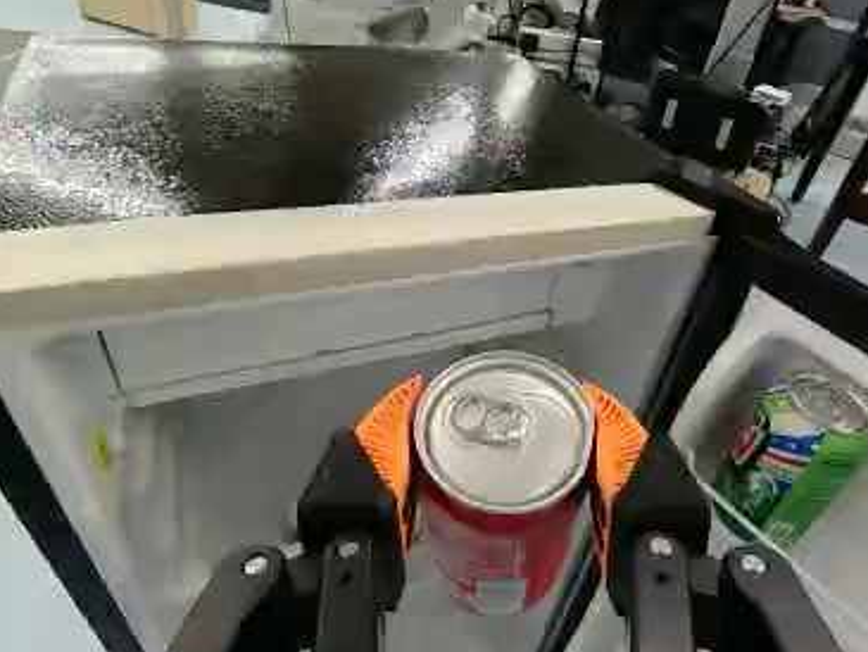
Suppose another picture is butted against this photo's left edge. Is the green can at 807,441 nearer that shared border than the opposite edge?
[A] yes
[B] no
=> B
Suppose a leash fixed at the camera lets a toy go as far as the red can at 505,417 at most. Could the toy get to the green can at 807,441?
[A] yes
[B] no
=> B
Which way should the wrist shift in the image, left or right, to go from hovering above the red can at 505,417 to hovering above the green can at 807,441?
[A] left
[B] right
=> B
